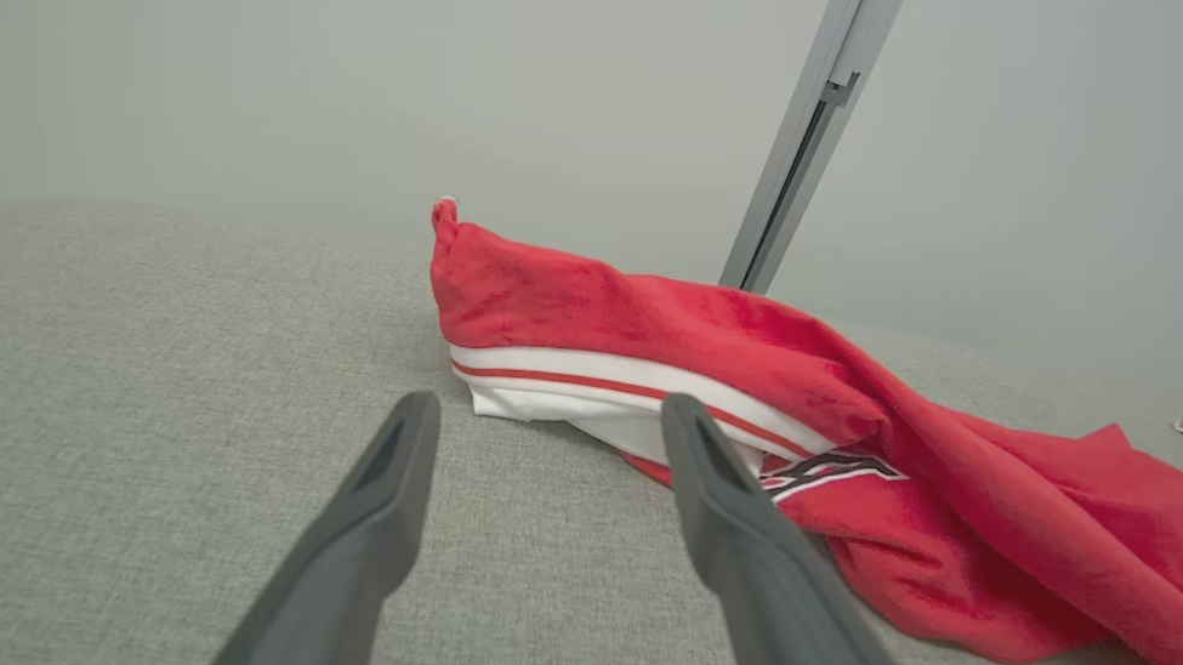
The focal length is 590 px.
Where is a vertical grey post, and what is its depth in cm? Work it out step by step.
Location: (828, 67)
Edges: (790, 103), (844, 127)
Size in pixels = sqrt((844 - 790)^2 + (127 - 103)^2) = 59 px
True size ≈ 6.5 cm
Distance from the camera = focal length * true size / size in pixels = 590 * 6.5 / 59 = 65.0 cm
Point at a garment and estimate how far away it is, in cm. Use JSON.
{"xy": [1027, 543], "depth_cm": 18.6}
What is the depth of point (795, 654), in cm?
6.1
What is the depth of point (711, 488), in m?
0.081
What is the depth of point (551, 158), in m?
0.646
